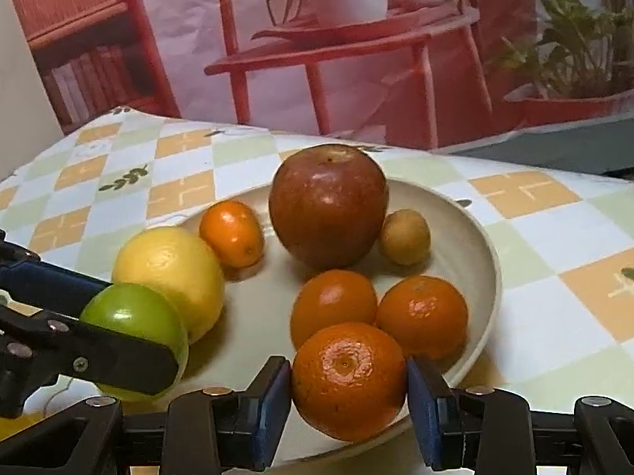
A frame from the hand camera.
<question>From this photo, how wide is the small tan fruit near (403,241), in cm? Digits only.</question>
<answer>2.5</answer>
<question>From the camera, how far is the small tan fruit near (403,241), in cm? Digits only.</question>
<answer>26.3</answer>
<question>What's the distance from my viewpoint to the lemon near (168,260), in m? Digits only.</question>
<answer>0.232</answer>
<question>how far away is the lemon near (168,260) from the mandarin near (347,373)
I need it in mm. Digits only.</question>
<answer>130</answer>
